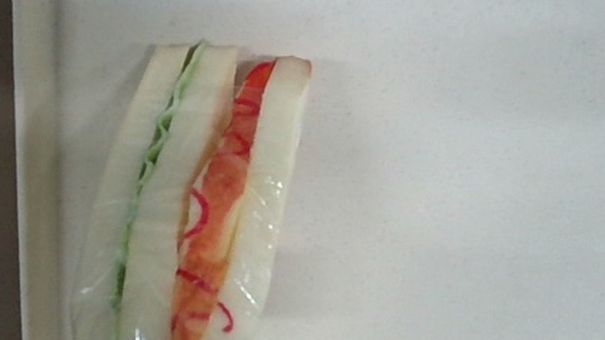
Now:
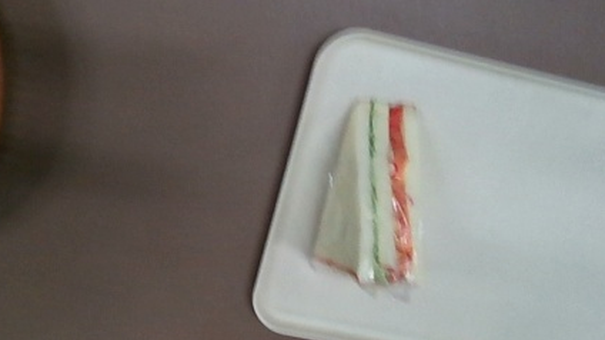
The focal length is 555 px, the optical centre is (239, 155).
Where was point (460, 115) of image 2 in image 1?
[407, 46]
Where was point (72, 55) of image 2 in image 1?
out of view
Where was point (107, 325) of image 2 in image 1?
out of view
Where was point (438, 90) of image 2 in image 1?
out of view
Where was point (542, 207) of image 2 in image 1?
out of view
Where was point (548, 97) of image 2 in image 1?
out of view
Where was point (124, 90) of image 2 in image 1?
out of view
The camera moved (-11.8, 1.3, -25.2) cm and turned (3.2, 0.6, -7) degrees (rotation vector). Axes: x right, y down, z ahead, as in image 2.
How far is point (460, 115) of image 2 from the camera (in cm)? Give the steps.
In image 1: (407, 46)
Lens distortion: small
Without the rotation = (407, 46) rotated by (-3.2, -0.6, 7) degrees = (409, 99)
Disparity in x = 409 - 460 = -51 px
Pixels from centre = 409 - 239 = 170 px
Depth = (focal length * move right - pixels from centre * move ahead) / disparity = (555 * (-11.8) - 170 * (-25.2)) / (-51) = (-6549 - (-4284)) / (-51) = -2265 / (-51) = 44.4 cm
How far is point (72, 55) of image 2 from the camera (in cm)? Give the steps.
In image 1: out of view, so can't triangulate
Depth ~ 42.6 cm
